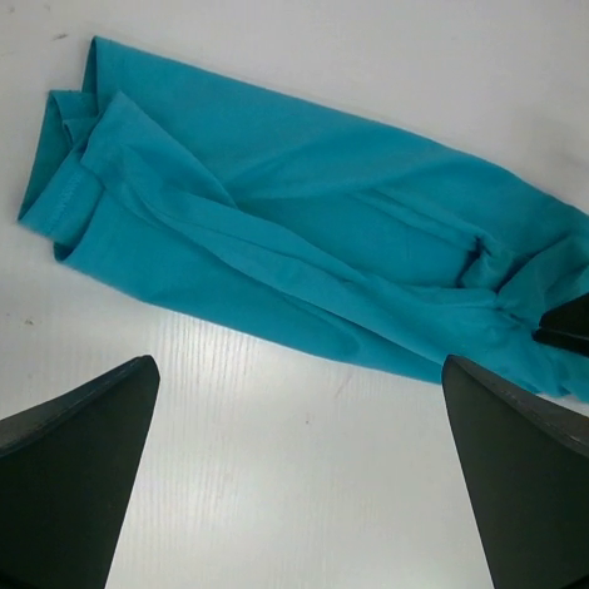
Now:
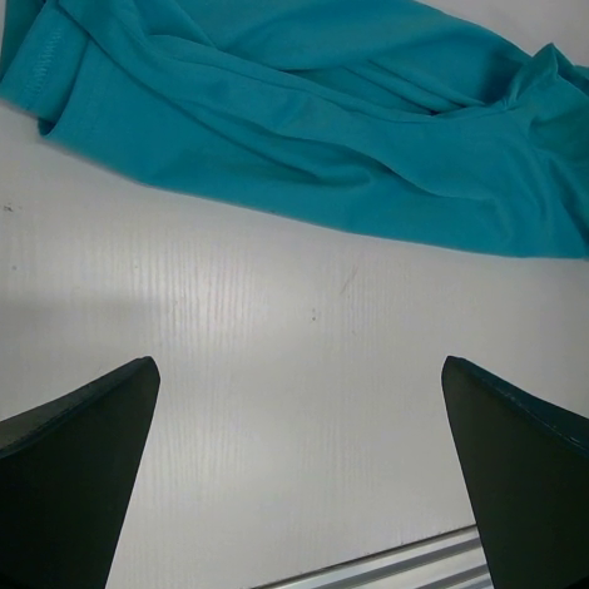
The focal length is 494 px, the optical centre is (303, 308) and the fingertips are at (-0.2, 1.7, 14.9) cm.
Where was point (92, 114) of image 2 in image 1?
[104, 244]
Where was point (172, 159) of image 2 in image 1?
[173, 285]
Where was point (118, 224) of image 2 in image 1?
[123, 337]
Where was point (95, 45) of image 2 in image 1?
[110, 195]
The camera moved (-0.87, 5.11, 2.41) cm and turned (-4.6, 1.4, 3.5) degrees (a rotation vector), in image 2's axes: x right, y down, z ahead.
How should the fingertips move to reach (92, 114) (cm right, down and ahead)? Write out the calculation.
Match in image 1: (104, 244)
Lens distortion: small
Corrected for the turn = (104, 244) rotated by (4.6, -1.4, -3.5) degrees = (82, 215)
Disparity in y = 215 - 114 = 101 px
Pixels from centre = 215 - 308 = -93 px
Depth = (focal length * move down - pixels from centre * move ahead) / disparity = (494 * 5.11 - (-93) * 2.41) / 101 = (2524.34 - (-224.13)) / 101 = 2748.47 / 101 = 27.2 cm
Right of the camera ≈ -11.8 cm
Down from the camera ≈ -10.8 cm
From the fingertips = (right, down, depth) - fingertips = (-11.8, -10.8, 27.2) - (-0.2, 1.7, 14.9) = (-11.6, -12.5, 12.3) cm
Would the fingertips close on that exact spot? no
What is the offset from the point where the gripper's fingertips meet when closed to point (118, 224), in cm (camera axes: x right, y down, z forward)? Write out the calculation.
Match in image 1: (123, 337)
Lens distortion: small
Corrected for the turn = (123, 337) rotated by (4.6, -1.4, -3.5) degrees = (111, 309)
Disparity in y = 309 - 224 = 85 px
Pixels from centre = 309 - 308 = 1 px
Depth = (focal length * move down - pixels from centre * move ahead) / disparity = (494 * 5.11 - 1 * 2.41) / 85 = (2524.34 - 2.41) / 85 = 2521.93 / 85 = 29.7 cm
Right of the camera = (x - centre x) * depth / focal length = (118 - 303) * 29.7 / 494 = -11.1 cm
Down from the camera = (y - centre y) * depth / focal length = (224 - 308) * 29.7 / 494 = -5.1 cm
From the fingertips = (right, down, depth) - fingertips = (-11.1, -5.1, 29.7) - (-0.2, 1.7, 14.9) = (-10.9, -6.8, 14.8) cm
Would the fingertips close on that exact spot? no
